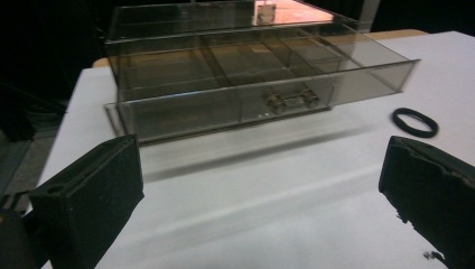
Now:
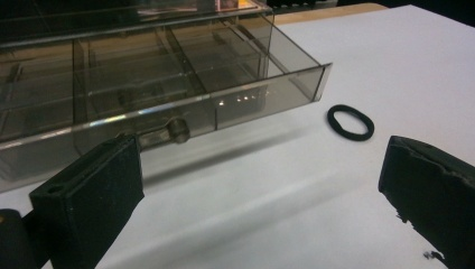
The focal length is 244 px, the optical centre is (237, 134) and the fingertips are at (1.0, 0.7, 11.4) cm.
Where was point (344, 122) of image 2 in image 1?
[409, 122]
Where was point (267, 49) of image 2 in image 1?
[348, 54]
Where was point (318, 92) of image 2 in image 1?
[404, 84]
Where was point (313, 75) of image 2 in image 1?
[401, 68]
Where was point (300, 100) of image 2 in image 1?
[384, 91]
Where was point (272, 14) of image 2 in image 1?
[355, 25]
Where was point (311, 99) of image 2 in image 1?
[397, 90]
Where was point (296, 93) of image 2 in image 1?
[379, 85]
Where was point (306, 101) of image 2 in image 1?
[390, 92]
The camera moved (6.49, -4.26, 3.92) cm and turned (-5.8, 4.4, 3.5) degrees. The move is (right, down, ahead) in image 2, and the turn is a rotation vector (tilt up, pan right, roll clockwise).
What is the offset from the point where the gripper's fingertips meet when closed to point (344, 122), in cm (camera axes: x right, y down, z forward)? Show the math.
Match in image 1: (409, 122)
Lens distortion: small
With the camera's turn undone = (409, 122) rotated by (5.8, -4.4, -3.5) degrees = (382, 89)
Shift in x = 382 - 344 = 38 px
Pixels from centre = 382 - 237 = 145 px
Depth = (focal length · move right - pixels from centre · move ahead) / shift = (244 · 6.49 - 145 · 3.92) / 38 = (1583.56 - 568.4) / 38 = 1015.16 / 38 = 26.7 cm
Right of the camera ≈ 11.8 cm
Down from the camera ≈ -1.4 cm
From the fingertips = (right, down, depth) - fingertips = (11.8, -1.4, 26.7) - (1.0, 0.7, 11.4) = (10.8, -2.1, 15.3) cm
Is that point where the fingertips would close? no
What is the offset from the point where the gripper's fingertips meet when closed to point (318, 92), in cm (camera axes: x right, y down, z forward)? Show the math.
Match in image 1: (404, 84)
Lens distortion: small
With the camera's turn undone = (404, 84) rotated by (5.8, -4.4, -3.5) degrees = (378, 51)
Shift in x = 378 - 318 = 60 px
Pixels from centre = 378 - 237 = 141 px
Depth = (focal length · move right - pixels from centre · move ahead) / shift = (244 · 6.49 - 141 · 3.92) / 60 = (1583.56 - 552.72) / 60 = 1030.84 / 60 = 17.2 cm
Right of the camera = (x - centre x) · depth / focal length = (318 - 237) · 17.2 / 244 = 5.7 cm
Down from the camera = (y - centre y) · depth / focal length = (92 - 134) · 17.2 / 244 = -3.0 cm
From the fingertips = (right, down, depth) - fingertips = (5.7, -3.0, 17.2) - (1.0, 0.7, 11.4) = (4.7, -3.7, 5.8) cm
Is that point where the fingertips would close? no
